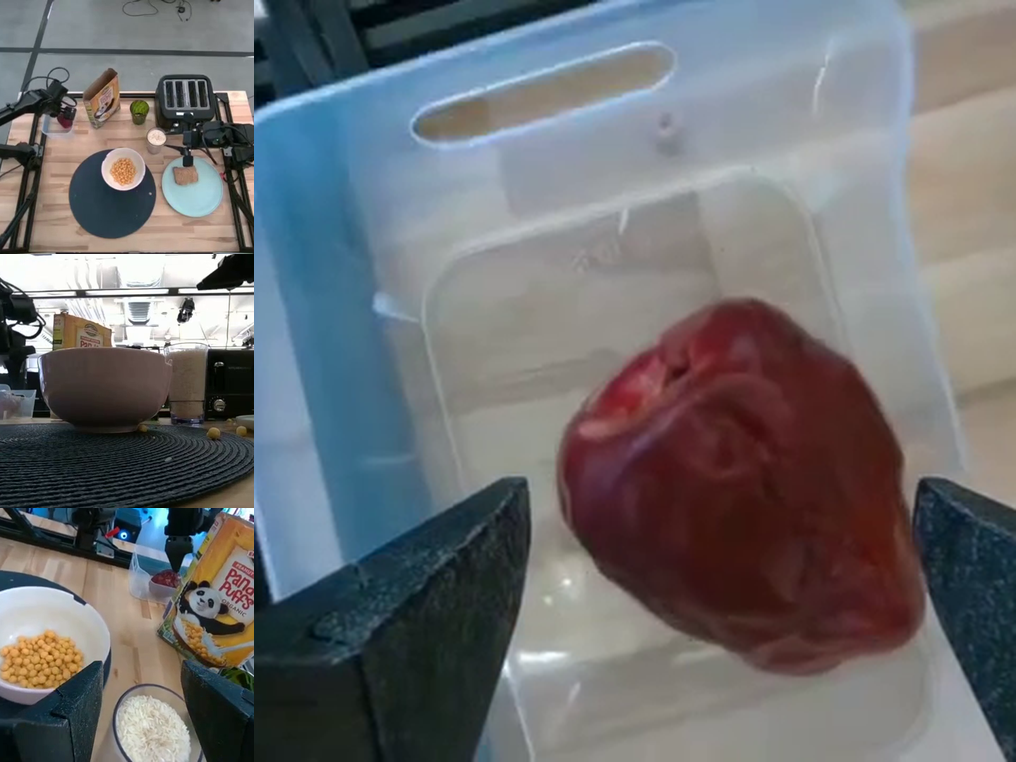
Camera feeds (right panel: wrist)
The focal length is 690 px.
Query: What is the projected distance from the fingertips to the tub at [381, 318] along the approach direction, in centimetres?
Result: 10.7 cm.
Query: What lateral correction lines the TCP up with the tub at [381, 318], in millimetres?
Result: Left by 96 mm.
